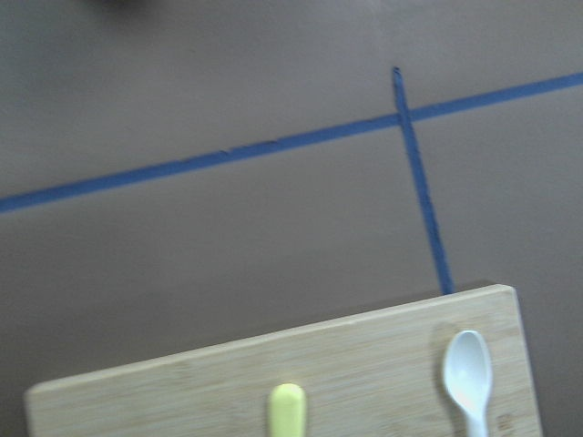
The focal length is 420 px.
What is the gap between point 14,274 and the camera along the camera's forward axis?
283 millimetres

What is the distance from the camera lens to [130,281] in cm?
29.1

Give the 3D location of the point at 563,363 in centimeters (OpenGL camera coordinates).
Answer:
(20.6, -10.8, -31.9)

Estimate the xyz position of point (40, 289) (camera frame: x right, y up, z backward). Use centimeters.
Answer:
(-16.9, -4.6, -28.4)

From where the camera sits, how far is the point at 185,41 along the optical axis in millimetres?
307

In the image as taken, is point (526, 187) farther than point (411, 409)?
Yes

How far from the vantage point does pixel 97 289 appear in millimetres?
288

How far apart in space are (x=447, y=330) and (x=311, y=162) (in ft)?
0.502

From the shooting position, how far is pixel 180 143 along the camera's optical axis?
0.301m

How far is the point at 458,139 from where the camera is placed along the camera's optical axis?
1.064 ft

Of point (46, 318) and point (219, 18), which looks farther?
point (219, 18)

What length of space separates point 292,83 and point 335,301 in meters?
0.163

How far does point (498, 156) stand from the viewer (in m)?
0.327

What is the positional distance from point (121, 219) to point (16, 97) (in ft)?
0.365

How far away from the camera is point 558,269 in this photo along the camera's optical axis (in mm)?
325

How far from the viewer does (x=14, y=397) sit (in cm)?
27.7

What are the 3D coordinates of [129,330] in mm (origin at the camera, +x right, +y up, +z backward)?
(-110, -74, -288)

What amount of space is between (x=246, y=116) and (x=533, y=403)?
290mm

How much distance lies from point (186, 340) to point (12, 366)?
11.4 cm

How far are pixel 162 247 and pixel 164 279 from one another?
2.2 centimetres

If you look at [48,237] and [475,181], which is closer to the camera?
[48,237]
